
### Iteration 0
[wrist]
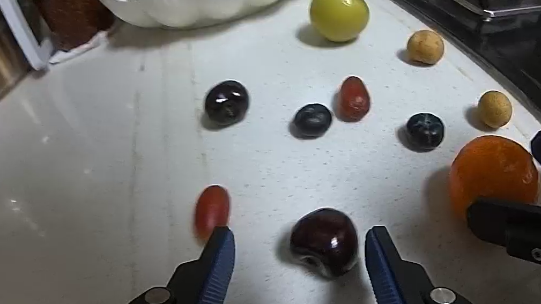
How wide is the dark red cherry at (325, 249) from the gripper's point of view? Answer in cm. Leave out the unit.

3


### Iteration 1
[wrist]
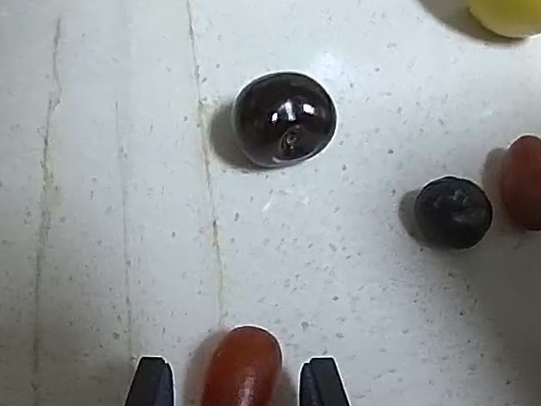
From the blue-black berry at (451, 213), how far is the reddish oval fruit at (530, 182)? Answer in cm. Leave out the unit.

3

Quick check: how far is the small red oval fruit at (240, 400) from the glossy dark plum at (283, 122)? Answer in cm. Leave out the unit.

7

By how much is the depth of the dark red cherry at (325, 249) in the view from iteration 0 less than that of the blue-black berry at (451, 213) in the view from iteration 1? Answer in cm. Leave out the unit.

3

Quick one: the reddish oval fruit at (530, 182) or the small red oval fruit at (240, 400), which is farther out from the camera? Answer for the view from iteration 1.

reddish oval fruit

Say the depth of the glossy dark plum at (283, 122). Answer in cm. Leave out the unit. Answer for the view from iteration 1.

16

